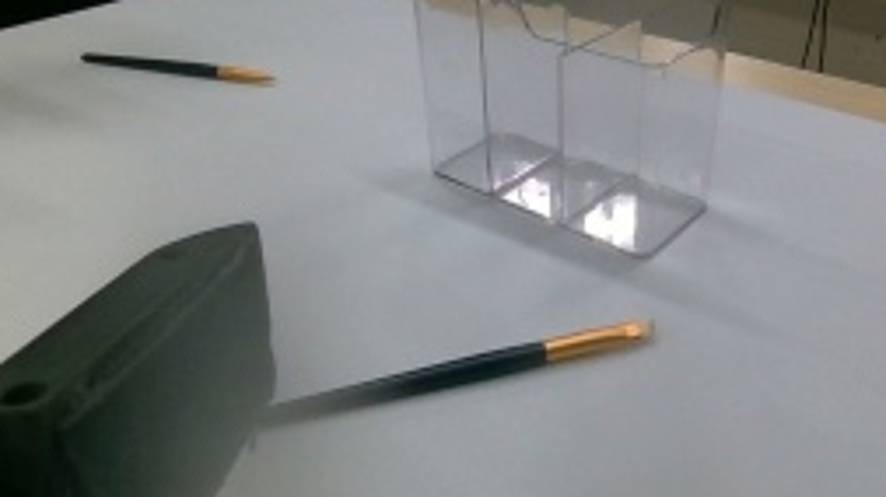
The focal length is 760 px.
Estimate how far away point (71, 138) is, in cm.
41.3
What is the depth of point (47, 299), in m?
0.294
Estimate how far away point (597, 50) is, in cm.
30.8
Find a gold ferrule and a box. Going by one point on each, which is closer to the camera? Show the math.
Gold ferrule: pixel (590, 341), depth ≈ 26.5 cm
Box: pixel (555, 131), depth ≈ 31.1 cm
Depths: 26.5 < 31.1
Closer to the camera: gold ferrule
